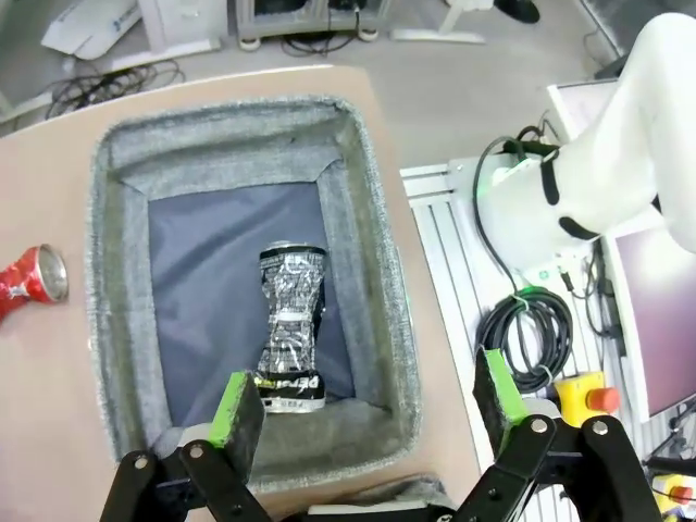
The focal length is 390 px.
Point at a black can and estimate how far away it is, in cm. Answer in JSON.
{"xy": [291, 342], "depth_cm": 29.3}
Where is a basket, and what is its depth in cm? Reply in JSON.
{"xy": [372, 206], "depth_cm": 29.8}
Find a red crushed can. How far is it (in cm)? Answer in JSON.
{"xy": [27, 284], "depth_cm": 25.4}
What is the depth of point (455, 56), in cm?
156.6
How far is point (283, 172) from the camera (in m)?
0.36
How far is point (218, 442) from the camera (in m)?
0.10
